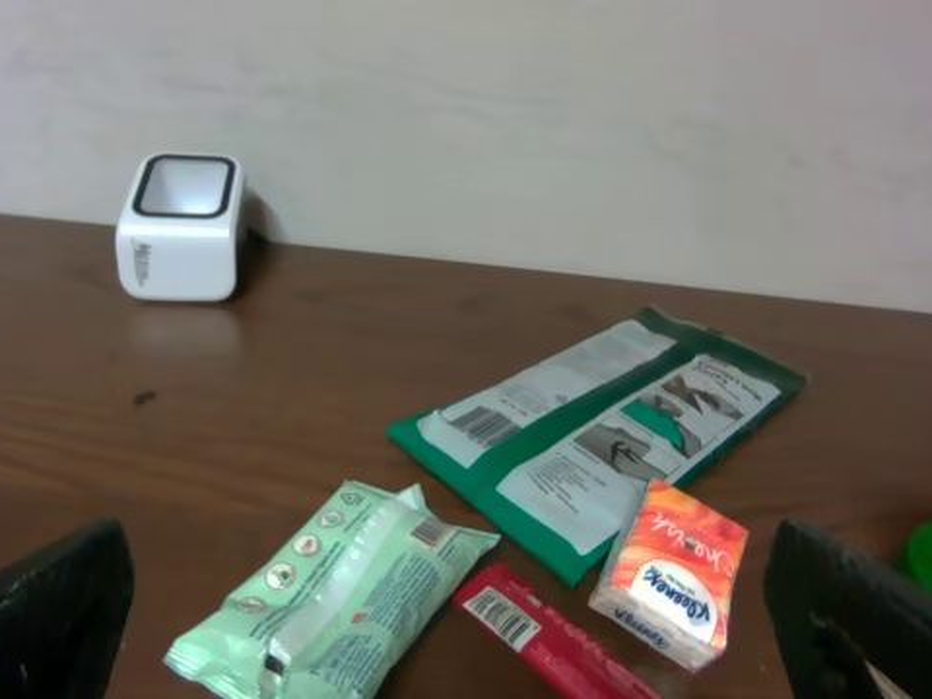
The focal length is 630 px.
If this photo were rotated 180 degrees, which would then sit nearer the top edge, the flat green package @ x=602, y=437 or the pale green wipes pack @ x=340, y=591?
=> the pale green wipes pack
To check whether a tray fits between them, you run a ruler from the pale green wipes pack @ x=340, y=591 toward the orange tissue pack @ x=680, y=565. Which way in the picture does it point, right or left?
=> right
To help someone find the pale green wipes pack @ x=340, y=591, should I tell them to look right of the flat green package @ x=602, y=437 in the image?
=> no
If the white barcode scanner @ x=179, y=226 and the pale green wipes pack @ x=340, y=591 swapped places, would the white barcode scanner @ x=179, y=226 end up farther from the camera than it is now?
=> no
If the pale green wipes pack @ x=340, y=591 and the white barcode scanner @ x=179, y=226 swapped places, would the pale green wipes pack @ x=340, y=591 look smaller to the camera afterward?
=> yes
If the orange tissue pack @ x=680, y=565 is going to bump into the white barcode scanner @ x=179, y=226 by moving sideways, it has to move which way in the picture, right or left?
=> left
